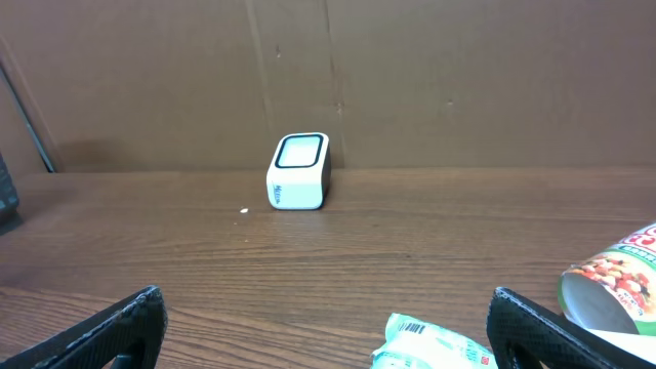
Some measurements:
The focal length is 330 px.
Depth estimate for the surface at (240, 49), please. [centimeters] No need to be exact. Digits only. 61
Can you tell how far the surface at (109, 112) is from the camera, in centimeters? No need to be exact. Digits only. 77
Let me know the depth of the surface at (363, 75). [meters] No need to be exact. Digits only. 0.57
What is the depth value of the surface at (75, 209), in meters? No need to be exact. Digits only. 0.65
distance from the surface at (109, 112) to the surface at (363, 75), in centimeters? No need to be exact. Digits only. 60
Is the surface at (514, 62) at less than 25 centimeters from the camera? No
